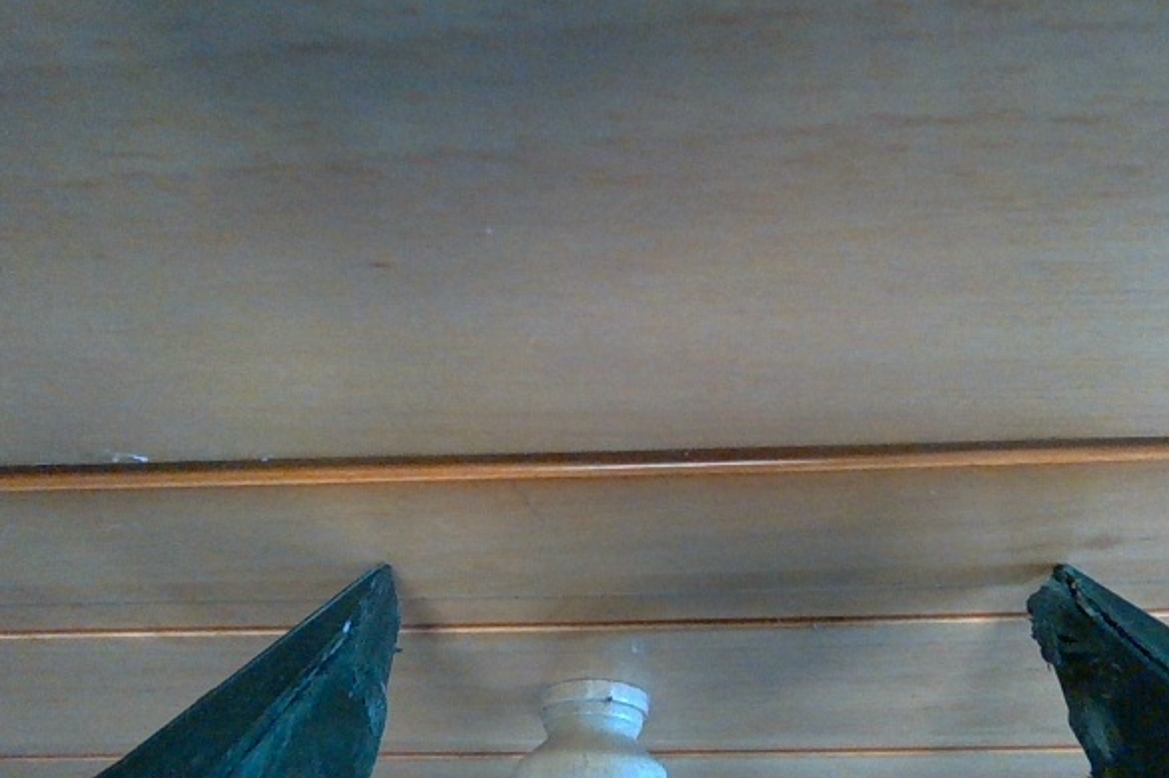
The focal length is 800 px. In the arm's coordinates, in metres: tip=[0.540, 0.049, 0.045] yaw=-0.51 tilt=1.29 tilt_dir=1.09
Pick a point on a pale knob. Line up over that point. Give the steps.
Pale knob: at (593, 763)
Going straight down, the gripper lands at: (702, 580)
Error right in the picture ≈ -0.019 m
Error up in the picture ≈ -0.009 m
Picture right, in the arm's axes = (cos(yaw), sin(yaw)) = (cos(-0.51), sin(-0.51)) = (0.873, -0.488)
Picture up, in the arm's axes = (-sin(yaw), cos(yaw)) = (0.488, 0.873)
Move = error right × picture right + error up × picture up = -0.019 × (0.873, -0.488) + (-0.009) × (0.488, 0.873) = (-0.021, 0.001) m
Goal = tip + move = (0.540, 0.049) + (-0.021, 0.001) = (0.519, 0.050) m
Distance to move = √((-0.021)² + 0.001²) = 0.021 m
Lined up already (within 0.02 m)? 0.021 ≥ 0.02, so no
